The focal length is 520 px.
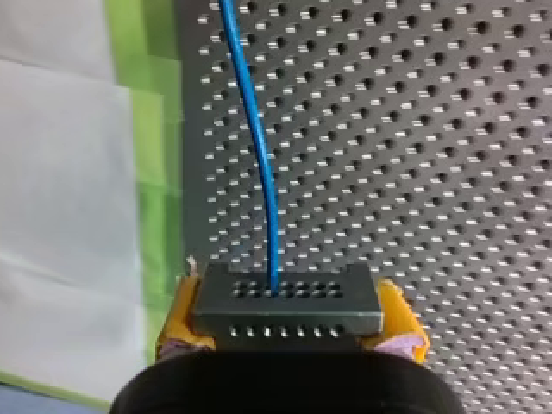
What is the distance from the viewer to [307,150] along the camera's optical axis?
37.7cm

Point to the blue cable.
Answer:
[257,130]

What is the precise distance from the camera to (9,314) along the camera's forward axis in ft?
2.05

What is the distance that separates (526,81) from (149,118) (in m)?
0.26

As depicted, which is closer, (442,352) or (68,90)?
(68,90)

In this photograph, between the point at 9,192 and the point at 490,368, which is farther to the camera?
the point at 9,192

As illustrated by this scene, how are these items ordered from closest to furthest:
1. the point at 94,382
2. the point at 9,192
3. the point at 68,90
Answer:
the point at 68,90, the point at 9,192, the point at 94,382

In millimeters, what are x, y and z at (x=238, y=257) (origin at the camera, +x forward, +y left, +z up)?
(454, 33, -45)

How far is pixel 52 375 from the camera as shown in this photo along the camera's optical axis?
0.66 m

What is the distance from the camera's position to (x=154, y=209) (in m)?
0.45

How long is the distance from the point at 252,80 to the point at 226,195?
10.1 cm

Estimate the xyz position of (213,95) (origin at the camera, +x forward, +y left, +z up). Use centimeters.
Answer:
(37.5, 4.5, 8.0)

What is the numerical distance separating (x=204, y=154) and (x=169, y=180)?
0.04m

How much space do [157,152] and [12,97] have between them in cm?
13.1

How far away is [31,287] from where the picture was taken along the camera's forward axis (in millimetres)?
578

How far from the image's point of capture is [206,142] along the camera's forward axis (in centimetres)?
39.8

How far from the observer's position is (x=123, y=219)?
1.541 feet

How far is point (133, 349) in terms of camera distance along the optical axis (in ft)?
1.89
